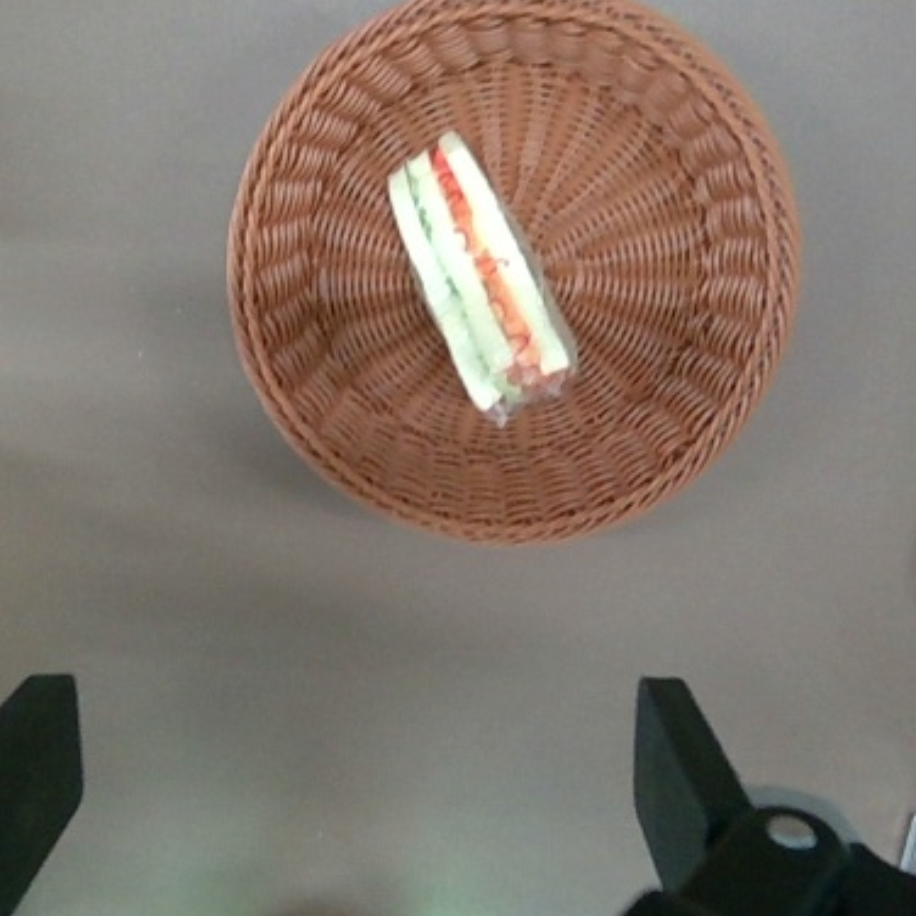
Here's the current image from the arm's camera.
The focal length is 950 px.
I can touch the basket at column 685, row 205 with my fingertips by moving 5.9 inches right, 3.6 inches up and 14.6 inches forward.
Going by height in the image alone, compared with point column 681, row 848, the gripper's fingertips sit higher.
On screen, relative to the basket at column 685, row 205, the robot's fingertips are lower.
